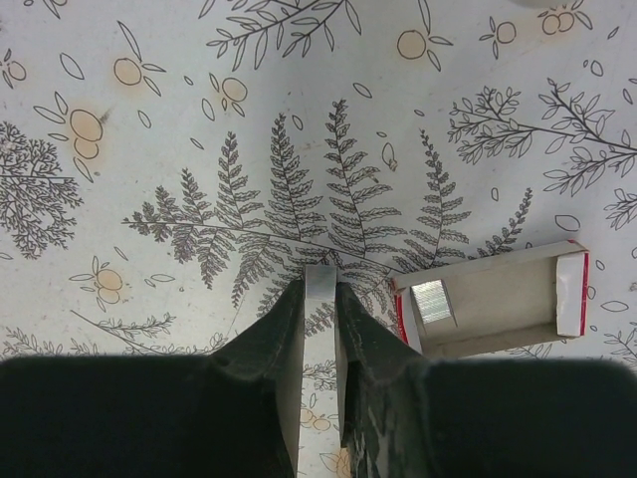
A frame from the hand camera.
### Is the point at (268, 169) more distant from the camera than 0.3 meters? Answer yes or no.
No

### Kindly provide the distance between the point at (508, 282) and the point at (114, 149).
Approx. 0.151 meters

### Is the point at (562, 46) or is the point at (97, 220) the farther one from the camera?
The point at (97, 220)

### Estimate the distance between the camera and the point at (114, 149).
Approx. 0.132 meters

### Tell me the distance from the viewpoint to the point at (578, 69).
Approx. 0.117 meters

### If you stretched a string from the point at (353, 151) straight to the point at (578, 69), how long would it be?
Approx. 0.072 meters

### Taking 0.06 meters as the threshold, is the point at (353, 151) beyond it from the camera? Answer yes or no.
Yes

